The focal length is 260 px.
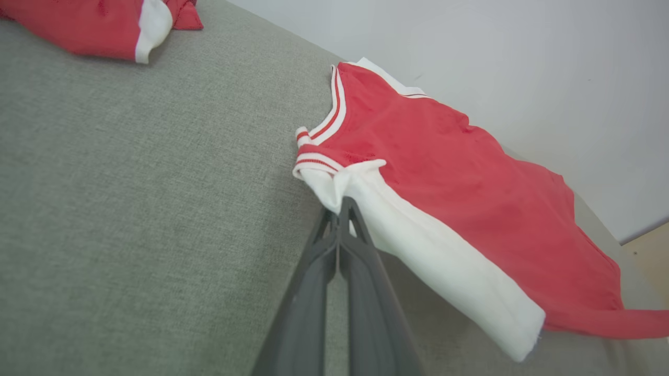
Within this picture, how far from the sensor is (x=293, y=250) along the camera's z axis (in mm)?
151

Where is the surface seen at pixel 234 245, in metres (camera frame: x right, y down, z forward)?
(-0.055, 0.026, 0.139)

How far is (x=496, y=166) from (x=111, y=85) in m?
0.408

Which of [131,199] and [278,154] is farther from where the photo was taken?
[278,154]

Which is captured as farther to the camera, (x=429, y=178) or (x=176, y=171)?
(x=429, y=178)

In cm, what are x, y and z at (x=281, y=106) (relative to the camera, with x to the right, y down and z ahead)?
(-4.7, -8.1, 22.0)

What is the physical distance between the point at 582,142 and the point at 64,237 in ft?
3.455

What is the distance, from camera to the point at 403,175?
0.787ft

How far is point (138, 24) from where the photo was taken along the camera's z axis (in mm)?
171

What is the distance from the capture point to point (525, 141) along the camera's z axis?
710mm

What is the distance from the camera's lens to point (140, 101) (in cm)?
16.3

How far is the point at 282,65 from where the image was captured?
0.881 ft

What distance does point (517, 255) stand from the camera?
0.784 ft

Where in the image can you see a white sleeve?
(417, 235)

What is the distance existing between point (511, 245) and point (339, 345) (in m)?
0.202

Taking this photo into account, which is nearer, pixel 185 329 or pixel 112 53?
pixel 185 329

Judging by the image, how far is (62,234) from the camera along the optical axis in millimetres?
107

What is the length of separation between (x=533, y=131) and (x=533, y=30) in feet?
0.896
